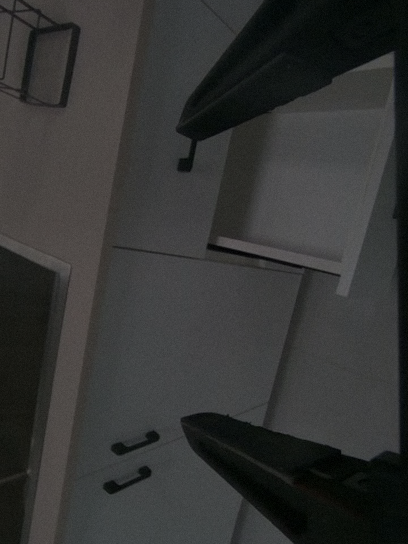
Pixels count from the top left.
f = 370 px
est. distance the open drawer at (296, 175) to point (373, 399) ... 676 millimetres
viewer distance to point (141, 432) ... 686 millimetres
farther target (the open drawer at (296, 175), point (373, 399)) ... Point (373, 399)
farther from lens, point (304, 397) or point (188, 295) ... Point (304, 397)
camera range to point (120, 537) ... 707 millimetres
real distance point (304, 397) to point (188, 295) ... 662 millimetres
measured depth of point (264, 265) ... 898 millimetres
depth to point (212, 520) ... 984 millimetres
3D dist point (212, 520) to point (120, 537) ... 375 millimetres
